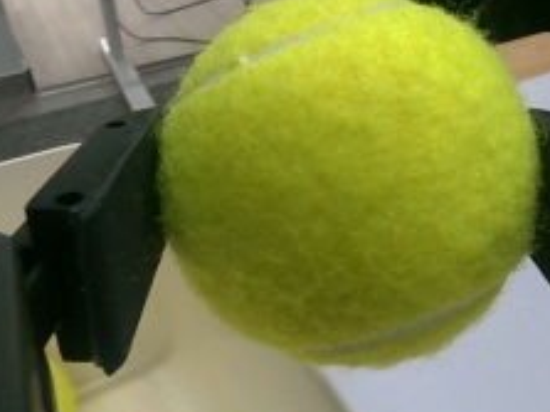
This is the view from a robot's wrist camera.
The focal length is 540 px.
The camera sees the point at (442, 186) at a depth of 0.082 meters.
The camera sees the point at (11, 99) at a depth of 1.675 meters.
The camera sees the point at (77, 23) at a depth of 2.093 meters.
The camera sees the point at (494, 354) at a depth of 0.320 meters.
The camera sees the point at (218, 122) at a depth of 0.088 meters.
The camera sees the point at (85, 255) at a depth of 0.077 meters.
